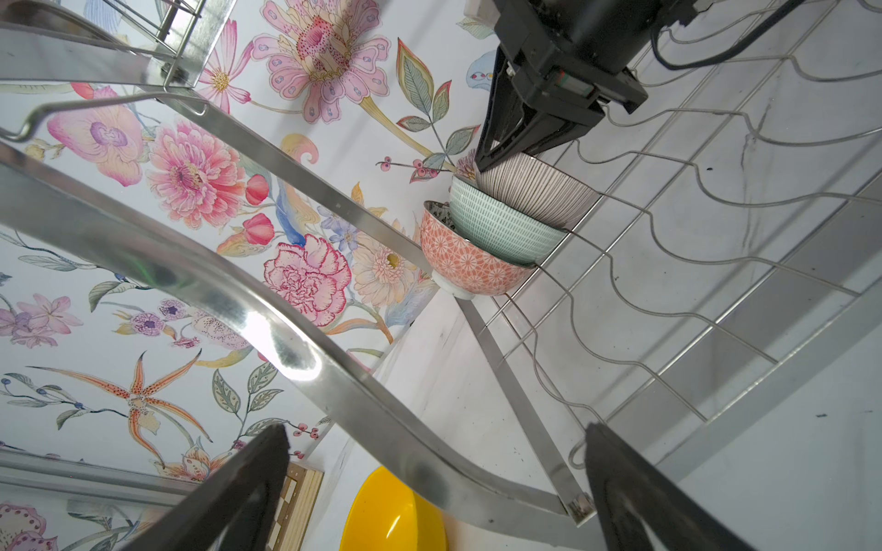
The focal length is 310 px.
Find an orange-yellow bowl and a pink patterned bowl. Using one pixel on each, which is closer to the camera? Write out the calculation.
Orange-yellow bowl: at (393, 521), depth ≈ 29.2 cm
Pink patterned bowl: at (470, 272), depth ≈ 24.9 cm
Compare the depths: 24.9 < 29.2
Answer: pink patterned bowl
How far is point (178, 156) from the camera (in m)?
0.377
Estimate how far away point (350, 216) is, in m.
0.318
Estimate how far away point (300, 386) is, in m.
0.122
